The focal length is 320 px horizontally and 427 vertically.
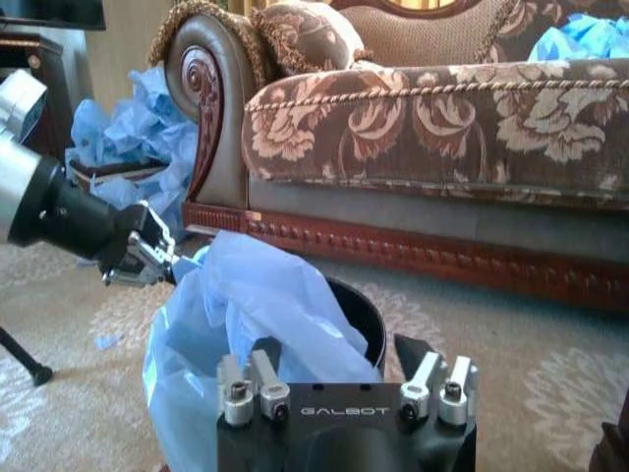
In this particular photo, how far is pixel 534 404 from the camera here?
0.613 meters

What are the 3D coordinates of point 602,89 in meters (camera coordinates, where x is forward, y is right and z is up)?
(0.612, 0.549, 0.221)

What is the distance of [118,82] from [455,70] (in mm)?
2119

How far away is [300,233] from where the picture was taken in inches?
38.16

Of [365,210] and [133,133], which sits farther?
[133,133]

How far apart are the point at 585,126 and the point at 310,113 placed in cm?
57.9

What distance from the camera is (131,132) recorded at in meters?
1.318

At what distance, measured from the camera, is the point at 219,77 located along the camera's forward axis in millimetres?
949

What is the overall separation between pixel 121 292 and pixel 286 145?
586 mm

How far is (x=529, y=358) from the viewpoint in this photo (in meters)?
0.718

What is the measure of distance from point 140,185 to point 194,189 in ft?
1.200

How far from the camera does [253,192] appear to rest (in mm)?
1001

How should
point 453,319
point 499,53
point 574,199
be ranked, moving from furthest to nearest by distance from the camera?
point 499,53 → point 453,319 → point 574,199

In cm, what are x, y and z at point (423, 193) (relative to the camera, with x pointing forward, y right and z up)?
(76.0, 25.1, 8.8)

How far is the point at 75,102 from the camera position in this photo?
1904mm

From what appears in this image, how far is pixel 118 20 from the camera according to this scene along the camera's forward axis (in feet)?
6.525

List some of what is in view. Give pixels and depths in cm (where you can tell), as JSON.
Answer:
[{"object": "bin", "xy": [362, 312], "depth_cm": 39.7}, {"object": "bag", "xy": [251, 295]}]

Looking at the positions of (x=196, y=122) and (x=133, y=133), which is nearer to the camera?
(x=196, y=122)
